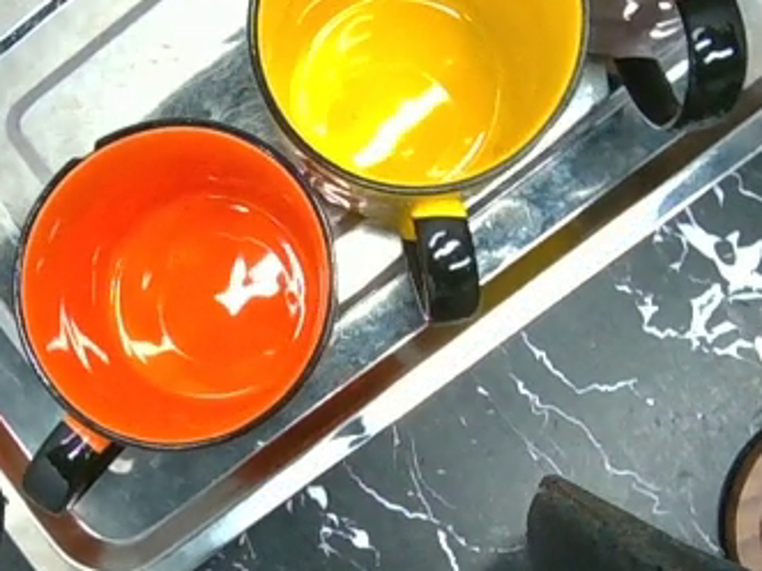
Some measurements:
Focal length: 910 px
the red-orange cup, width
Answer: 3.3 inches.
